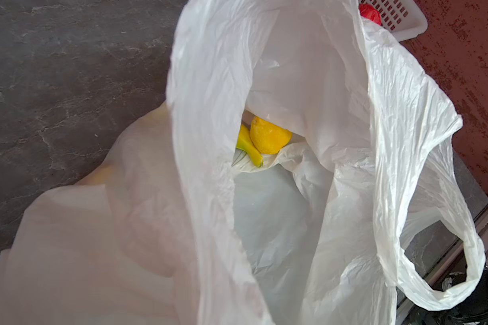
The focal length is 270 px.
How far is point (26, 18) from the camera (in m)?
0.33
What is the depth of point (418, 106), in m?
0.18
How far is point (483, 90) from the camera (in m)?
0.56
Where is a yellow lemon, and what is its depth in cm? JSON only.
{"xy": [269, 136], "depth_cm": 31.7}
